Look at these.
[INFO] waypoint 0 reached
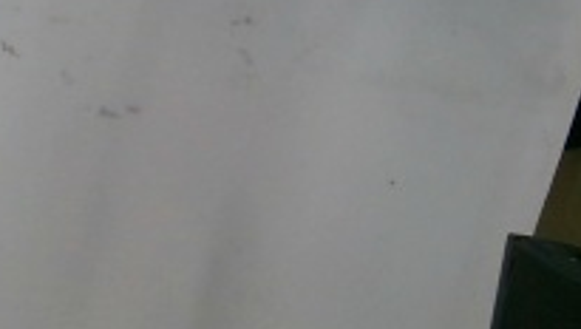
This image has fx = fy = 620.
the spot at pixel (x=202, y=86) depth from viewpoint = 227mm
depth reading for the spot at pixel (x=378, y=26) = 234mm
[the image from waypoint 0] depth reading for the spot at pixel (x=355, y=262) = 234mm
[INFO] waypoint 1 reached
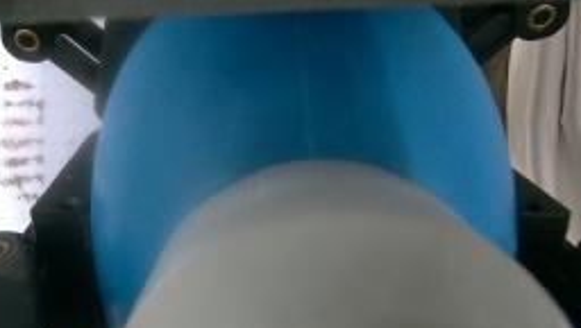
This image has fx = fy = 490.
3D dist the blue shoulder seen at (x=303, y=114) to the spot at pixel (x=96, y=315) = 53mm
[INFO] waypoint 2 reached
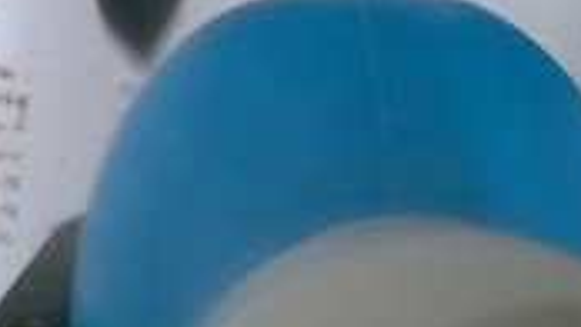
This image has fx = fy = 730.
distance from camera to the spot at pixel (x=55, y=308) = 86mm
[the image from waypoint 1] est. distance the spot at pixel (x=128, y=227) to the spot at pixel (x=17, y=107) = 232mm
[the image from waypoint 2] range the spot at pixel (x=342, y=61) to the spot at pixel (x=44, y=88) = 224mm
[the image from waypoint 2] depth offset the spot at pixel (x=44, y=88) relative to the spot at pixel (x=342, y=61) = 198mm
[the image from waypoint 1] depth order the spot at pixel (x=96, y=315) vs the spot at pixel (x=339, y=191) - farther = The spot at pixel (x=96, y=315)
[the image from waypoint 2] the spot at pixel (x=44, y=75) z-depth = 284mm
